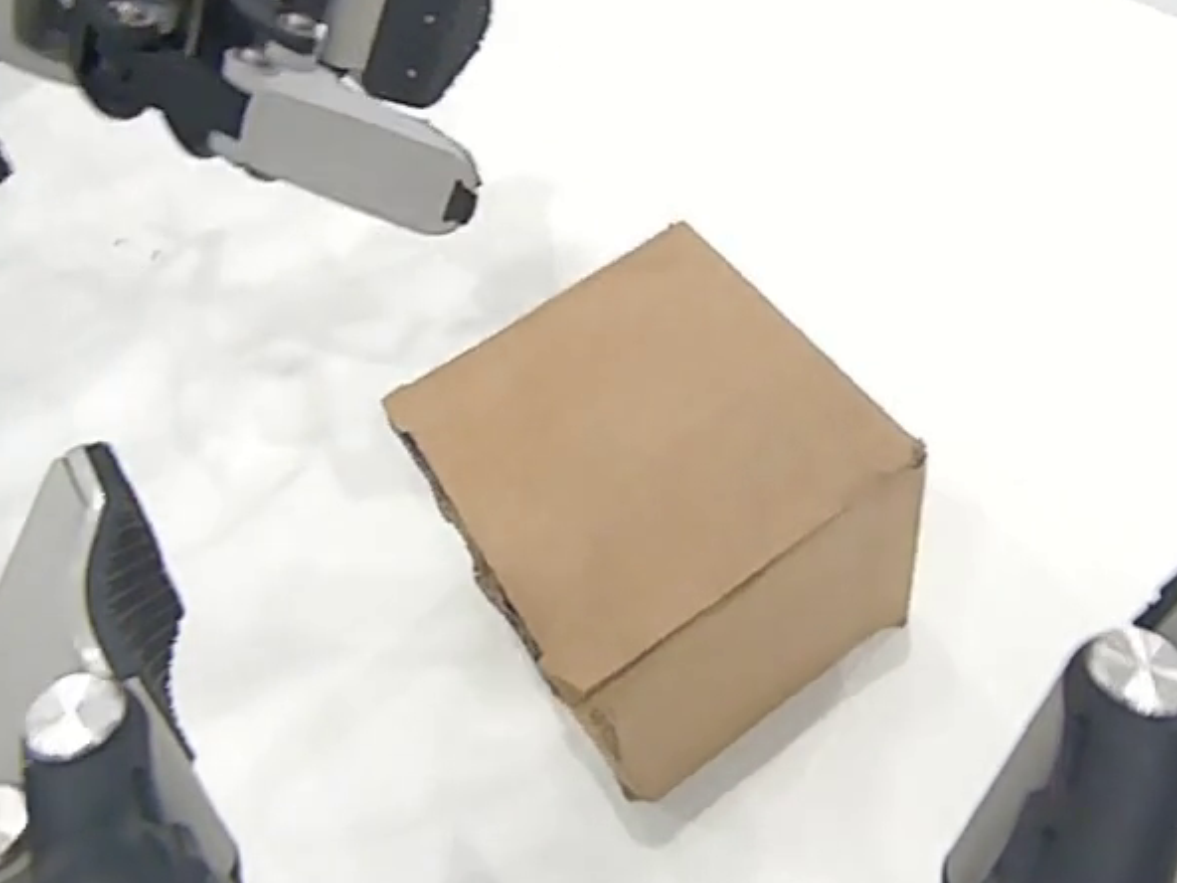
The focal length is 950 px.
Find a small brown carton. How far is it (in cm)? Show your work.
Pixel: (672, 494)
Edges: (504, 612), (837, 371)
Span in the image = √((837 - 504)² + (612 - 371)²) = 411 px
Actual span ≈ 7.7 cm
Distance from the camera = focal length · actual span / span in the image = 950 · 7.7 / 411 = 17.8 cm
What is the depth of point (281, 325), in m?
0.342
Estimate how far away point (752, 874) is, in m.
0.212
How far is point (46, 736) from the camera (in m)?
0.079
